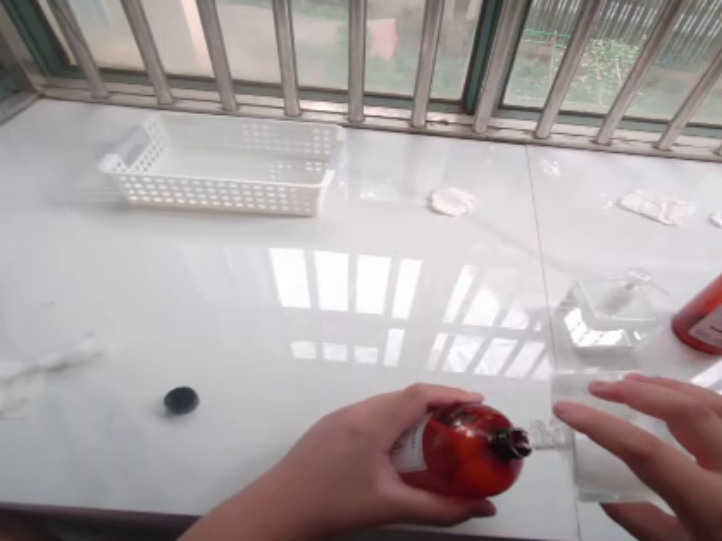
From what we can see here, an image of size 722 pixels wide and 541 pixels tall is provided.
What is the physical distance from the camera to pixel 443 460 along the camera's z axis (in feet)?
1.17

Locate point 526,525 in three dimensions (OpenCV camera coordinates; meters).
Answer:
(0.133, 0.261, 0.434)

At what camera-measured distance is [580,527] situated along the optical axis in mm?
422

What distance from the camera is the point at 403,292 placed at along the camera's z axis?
1.38m

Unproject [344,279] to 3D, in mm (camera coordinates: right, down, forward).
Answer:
(-30, 25, 1290)

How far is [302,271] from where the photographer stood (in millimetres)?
1313

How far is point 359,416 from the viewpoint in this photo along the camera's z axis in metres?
0.37

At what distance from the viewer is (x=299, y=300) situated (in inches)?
56.66

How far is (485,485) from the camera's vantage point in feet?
1.16

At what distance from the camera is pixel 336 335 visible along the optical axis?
5.220 feet

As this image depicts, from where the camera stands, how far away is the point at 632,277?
0.47 meters

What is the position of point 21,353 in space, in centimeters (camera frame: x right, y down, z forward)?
(-30.4, 9.6, 54.1)
